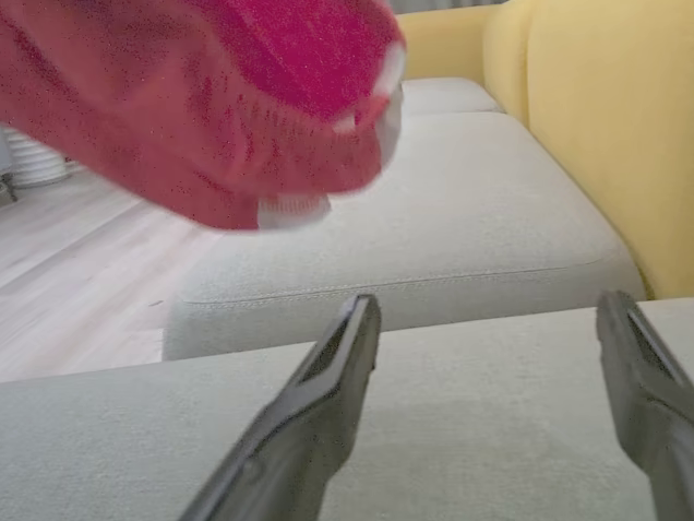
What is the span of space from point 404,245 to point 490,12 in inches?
88.28

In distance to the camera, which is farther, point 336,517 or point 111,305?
point 111,305

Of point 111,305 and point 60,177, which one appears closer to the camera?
point 111,305

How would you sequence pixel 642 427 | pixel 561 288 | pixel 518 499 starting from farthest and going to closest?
1. pixel 561 288
2. pixel 518 499
3. pixel 642 427

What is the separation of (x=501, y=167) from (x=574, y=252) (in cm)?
33.1

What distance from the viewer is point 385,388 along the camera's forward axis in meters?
0.34

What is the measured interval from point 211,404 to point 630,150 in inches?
21.90

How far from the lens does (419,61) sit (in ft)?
8.86

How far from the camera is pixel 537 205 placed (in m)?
0.68

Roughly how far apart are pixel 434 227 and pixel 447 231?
21 millimetres

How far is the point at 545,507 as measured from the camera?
0.23 meters

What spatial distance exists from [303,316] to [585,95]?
1.903 feet

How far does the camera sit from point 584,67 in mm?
814

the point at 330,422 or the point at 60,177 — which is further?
the point at 60,177

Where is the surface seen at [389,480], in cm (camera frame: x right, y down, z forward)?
(2.0, 10.7, 26.3)

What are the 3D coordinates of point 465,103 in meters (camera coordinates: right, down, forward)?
(0.382, -0.517, 1.735)

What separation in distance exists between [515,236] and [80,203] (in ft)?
8.36

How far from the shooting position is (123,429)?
35.6 centimetres

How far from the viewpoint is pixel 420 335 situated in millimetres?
415

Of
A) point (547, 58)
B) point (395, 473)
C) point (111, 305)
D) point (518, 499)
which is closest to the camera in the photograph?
point (518, 499)

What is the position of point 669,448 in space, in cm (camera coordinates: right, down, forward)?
(4.3, 2.6, 6.5)

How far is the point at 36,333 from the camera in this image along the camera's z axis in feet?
4.85

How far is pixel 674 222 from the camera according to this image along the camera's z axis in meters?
0.51
